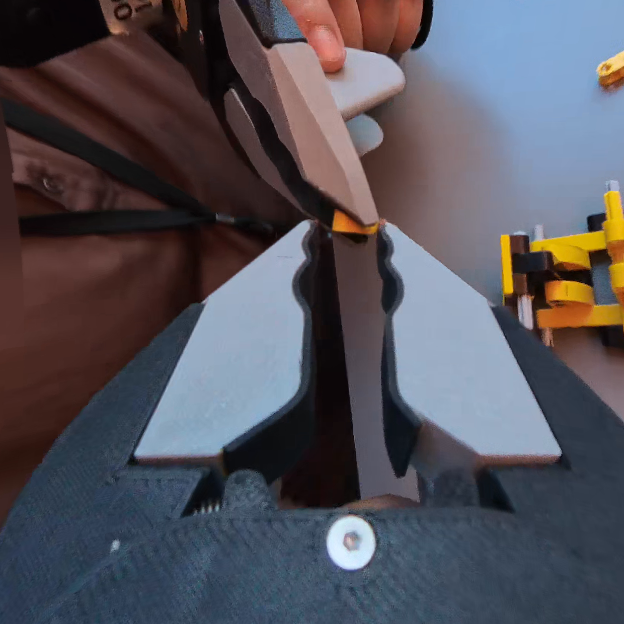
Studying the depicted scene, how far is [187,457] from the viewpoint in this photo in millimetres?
69

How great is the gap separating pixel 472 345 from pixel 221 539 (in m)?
0.056

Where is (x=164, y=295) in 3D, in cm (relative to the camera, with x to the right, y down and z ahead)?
(-9.9, -1.5, 29.1)

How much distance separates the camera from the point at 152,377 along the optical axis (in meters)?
0.082

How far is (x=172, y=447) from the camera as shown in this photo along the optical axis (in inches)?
2.75

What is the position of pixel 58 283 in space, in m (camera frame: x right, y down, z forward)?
(-0.149, -0.020, 0.257)

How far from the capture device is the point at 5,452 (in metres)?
0.247

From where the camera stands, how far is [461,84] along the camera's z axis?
225 mm

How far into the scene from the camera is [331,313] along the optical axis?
0.289 meters

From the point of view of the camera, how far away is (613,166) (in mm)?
165

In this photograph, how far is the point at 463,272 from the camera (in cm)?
20.6

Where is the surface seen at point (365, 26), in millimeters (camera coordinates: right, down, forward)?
(24, -130, 166)

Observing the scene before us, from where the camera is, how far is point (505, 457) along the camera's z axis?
0.210 feet
